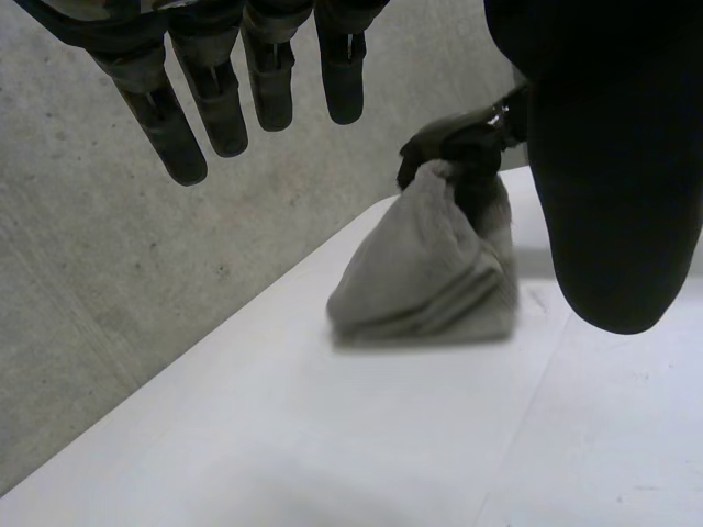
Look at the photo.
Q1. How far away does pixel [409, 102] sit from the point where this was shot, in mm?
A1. 1130 mm

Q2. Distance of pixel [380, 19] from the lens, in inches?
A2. 41.8 in

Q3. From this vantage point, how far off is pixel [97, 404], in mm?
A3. 594 mm

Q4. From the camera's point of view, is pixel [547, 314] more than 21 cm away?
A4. yes

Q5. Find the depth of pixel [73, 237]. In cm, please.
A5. 58.0 cm

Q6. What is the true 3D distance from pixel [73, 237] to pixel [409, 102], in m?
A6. 0.857 m

